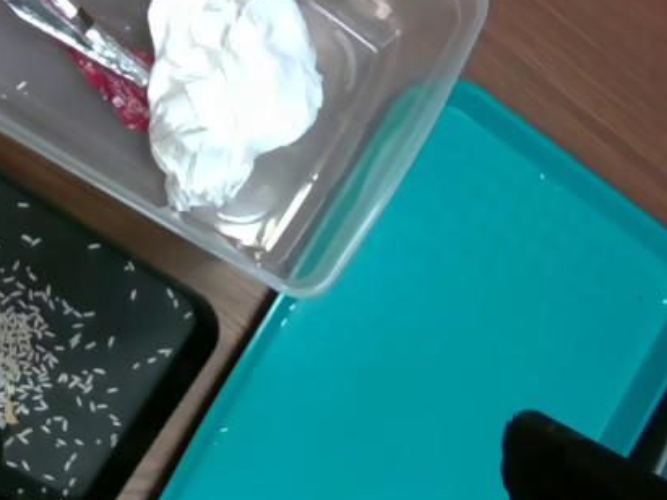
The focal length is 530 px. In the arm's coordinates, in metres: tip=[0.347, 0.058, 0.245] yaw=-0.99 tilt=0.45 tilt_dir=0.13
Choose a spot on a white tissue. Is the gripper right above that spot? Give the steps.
White tissue: pixel (237, 80)
Going straight down, the gripper lands at: (174, 279)
Error right in the image: about 0.032 m
Error up in the image: about 0.116 m
Image right, in the arm's axes = (cos(yaw), sin(yaw)) = (cos(-0.99), sin(-0.99)) = (0.549, -0.836)
Image up, in the arm's axes = (-sin(yaw), cos(yaw)) = (0.836, 0.549)
Move = error right * image right + error up * image up = 0.032 * (0.549, -0.836) + 0.116 * (0.836, 0.549) = (0.115, 0.037) m
Target = tip + move = (0.347, 0.058) + (0.115, 0.037) = (0.462, 0.095) m
Distance to move = sqrt(0.115^2 + 0.037^2) = 0.121 m
Lined up (within 0.02 m)? 0.121 >= 0.02, so no
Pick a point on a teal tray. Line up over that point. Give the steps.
Teal tray: pixel (515, 302)
Going straight down, the gripper lands at: (174, 279)
Error right in the image: about 0.250 m
Error up in the image: about -0.022 m
Image right, in the arm's axes = (cos(yaw), sin(yaw)) = (cos(-0.99), sin(-0.99)) = (0.549, -0.836)
Image up, in the arm's axes = (-sin(yaw), cos(yaw)) = (0.836, 0.549)
Move = error right * image right + error up * image up = 0.250 * (0.549, -0.836) + (-0.022) * (0.836, 0.549) = (0.119, -0.221) m
Target = tip + move = (0.347, 0.058) + (0.119, -0.221) = (0.466, -0.163) m
Distance to move = sqrt(0.119^2 + (-0.221)^2) = 0.251 m
Lined up before the move (within 0.02 m)? 0.251 >= 0.02, so no
